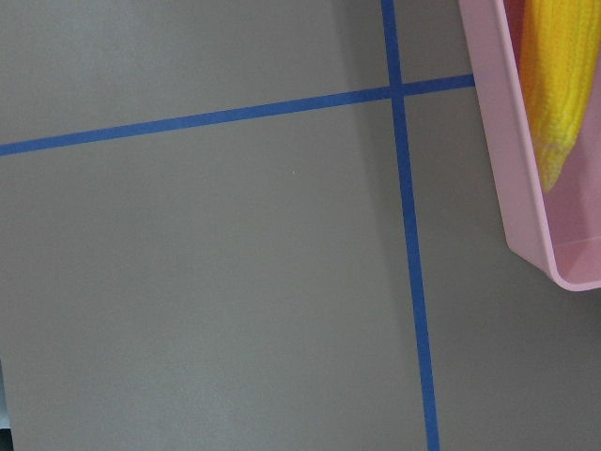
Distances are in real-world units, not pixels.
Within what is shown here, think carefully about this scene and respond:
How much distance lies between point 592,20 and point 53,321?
0.49 m

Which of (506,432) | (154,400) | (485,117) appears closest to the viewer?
(485,117)

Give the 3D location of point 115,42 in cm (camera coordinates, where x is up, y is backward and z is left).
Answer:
(16.3, -38.3, 16.3)

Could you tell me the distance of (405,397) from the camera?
1.205 ft

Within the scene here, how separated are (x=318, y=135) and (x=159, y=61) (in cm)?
15.4

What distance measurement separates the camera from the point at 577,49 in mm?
289

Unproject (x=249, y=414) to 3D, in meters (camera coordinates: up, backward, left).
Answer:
(-0.165, -0.386, 0.046)

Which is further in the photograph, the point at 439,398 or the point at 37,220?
the point at 37,220

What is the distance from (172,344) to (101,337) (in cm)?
6.8

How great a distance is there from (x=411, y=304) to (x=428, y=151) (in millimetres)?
126

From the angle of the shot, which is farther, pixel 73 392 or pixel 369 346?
pixel 73 392

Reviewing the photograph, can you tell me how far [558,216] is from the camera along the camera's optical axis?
1.116 feet

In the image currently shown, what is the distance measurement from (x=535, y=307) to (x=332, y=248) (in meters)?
0.17

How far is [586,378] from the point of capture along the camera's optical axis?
0.35m

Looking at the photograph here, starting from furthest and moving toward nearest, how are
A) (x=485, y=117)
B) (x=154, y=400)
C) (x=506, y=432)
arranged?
(x=154, y=400)
(x=506, y=432)
(x=485, y=117)

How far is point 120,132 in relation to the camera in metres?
0.39

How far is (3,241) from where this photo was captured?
409 mm

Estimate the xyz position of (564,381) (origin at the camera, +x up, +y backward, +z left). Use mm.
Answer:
(-123, -350, -212)

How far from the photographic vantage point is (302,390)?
379 millimetres

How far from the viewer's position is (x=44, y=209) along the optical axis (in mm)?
401

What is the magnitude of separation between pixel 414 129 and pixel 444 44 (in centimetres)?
7.0

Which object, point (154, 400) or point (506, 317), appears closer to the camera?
point (506, 317)

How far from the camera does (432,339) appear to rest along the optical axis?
1.187 feet
